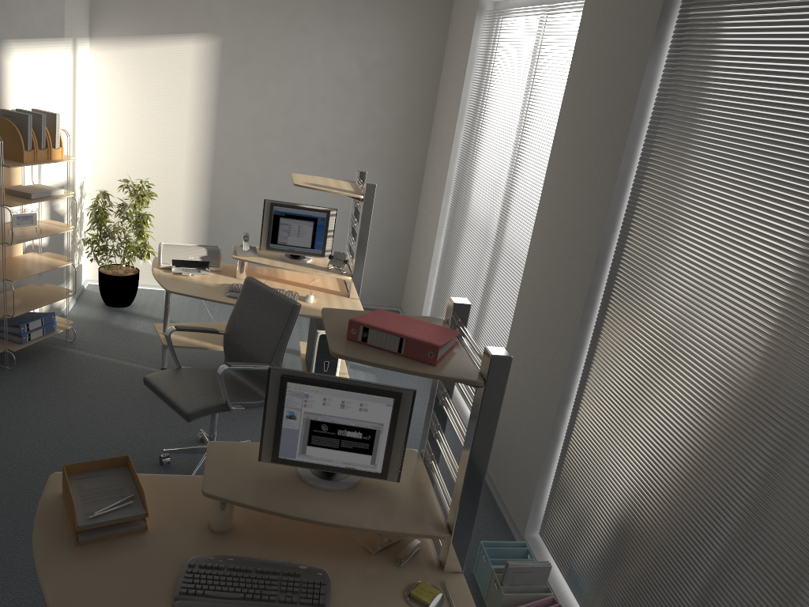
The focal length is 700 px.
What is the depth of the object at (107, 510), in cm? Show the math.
Edges: (88, 517), (133, 500)
True size: about 16.2 cm
Apparent size = sqrt((133 - 88)^2 + (517 - 500)^2) = 48 px
Distance from the camera = focal length * true size / apparent size = 700 * 16.2 / 48 = 236.2 cm
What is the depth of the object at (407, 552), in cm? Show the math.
Edges: (420, 540), (396, 564)
True size: about 11.7 cm
Apparent size = sqrt((420 - 396)^2 + (564 - 540)^2) = 34 px
Distance from the camera = focal length * true size / apparent size = 700 * 11.7 / 34 = 240.9 cm
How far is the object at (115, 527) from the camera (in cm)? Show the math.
Edges: (73, 533), (132, 503)
True size: about 23.2 cm
Apparent size = sqrt((132 - 73)^2 + (533 - 503)^2) = 66 px
Distance from the camera = focal length * true size / apparent size = 700 * 23.2 / 66 = 246.1 cm
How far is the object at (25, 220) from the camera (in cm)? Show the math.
Edges: (10, 222), (38, 222)
True size: about 19.0 cm
Apparent size = 38 - 10 = 28 px
Distance from the camera = focal length * true size / apparent size = 700 * 19.0 / 28 = 475.0 cm
